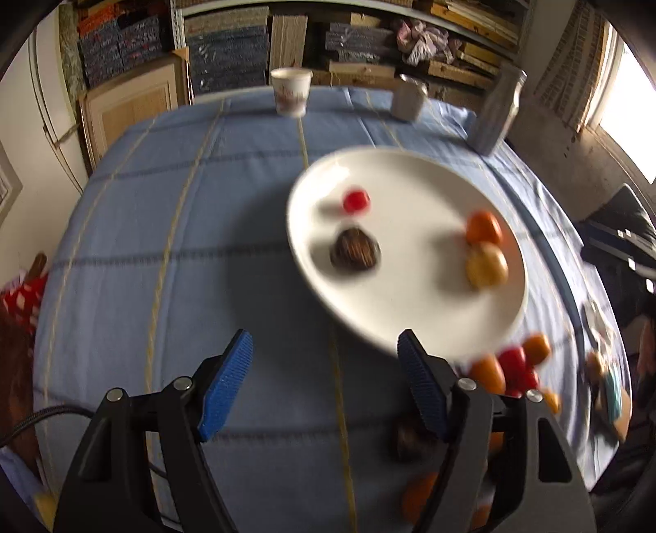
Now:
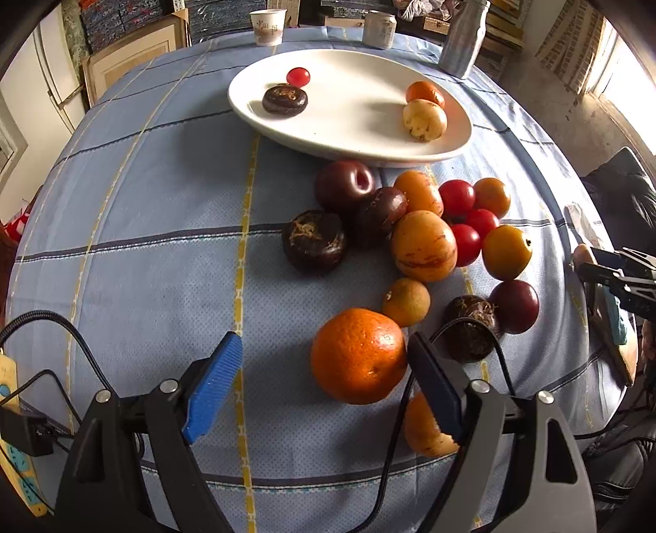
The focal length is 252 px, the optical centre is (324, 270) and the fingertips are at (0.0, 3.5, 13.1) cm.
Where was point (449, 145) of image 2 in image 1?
[512, 310]
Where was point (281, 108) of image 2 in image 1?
[353, 270]
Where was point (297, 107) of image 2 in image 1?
[370, 268]
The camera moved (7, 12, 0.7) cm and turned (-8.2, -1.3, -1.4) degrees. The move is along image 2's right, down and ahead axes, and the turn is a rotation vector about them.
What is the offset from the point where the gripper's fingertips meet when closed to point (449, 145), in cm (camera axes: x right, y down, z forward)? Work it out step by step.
In image 1: (512, 310)
Lens distortion: too large to triangulate
Depth ≈ 19.4 cm
Right of the camera ≈ 11.8 cm
Down from the camera ≈ -11.7 cm
From the fingertips = (right, down, depth) - fingertips = (11.8, -11.7, 19.4) - (0.0, 3.5, 13.1) = (11.8, -15.2, 6.3) cm
Between the fingers? no
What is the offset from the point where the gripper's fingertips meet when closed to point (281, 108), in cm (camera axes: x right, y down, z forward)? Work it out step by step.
In image 1: (353, 270)
Lens distortion: too large to triangulate
Depth ≈ 19.6 cm
Right of the camera ≈ -4.0 cm
Down from the camera ≈ -14.9 cm
From the fingertips = (right, down, depth) - fingertips = (-4.0, -14.9, 19.6) - (0.0, 3.5, 13.1) = (-4.0, -18.4, 6.5) cm
Between the fingers? no
